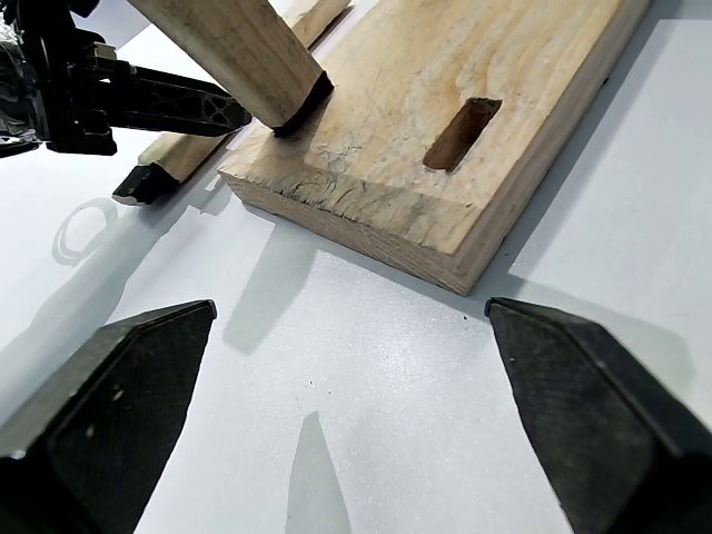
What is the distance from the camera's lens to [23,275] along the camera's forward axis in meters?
0.274

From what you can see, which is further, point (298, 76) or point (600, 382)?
point (298, 76)

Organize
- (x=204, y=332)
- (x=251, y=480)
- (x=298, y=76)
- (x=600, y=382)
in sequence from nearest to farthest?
(x=600, y=382) < (x=204, y=332) < (x=251, y=480) < (x=298, y=76)

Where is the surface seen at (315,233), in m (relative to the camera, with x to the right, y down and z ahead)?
(-0.019, -0.027, 0.170)

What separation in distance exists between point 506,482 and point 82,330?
0.240m

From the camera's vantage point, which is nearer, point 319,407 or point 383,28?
point 319,407

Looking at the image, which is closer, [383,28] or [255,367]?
[255,367]

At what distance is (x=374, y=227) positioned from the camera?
12.4 centimetres

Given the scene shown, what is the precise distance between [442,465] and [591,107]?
0.491 feet

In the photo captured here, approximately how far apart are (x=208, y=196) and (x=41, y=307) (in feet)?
0.475

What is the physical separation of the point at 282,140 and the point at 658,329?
178 millimetres

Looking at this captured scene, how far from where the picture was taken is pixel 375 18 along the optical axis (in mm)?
207

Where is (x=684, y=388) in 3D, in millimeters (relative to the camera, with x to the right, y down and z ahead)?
(86, 26, 87)

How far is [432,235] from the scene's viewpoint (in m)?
0.111

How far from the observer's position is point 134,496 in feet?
0.211

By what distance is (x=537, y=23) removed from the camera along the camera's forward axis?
14.1cm

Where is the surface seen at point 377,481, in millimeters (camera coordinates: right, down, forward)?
(8, 61, 106)

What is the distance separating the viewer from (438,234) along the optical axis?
0.363 feet

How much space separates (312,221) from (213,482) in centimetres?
11.3

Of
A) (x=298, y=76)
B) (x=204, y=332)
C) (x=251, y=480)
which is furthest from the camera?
(x=298, y=76)

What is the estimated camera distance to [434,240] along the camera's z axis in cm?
11.0

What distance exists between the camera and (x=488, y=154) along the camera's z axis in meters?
0.118

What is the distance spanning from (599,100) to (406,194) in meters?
0.092
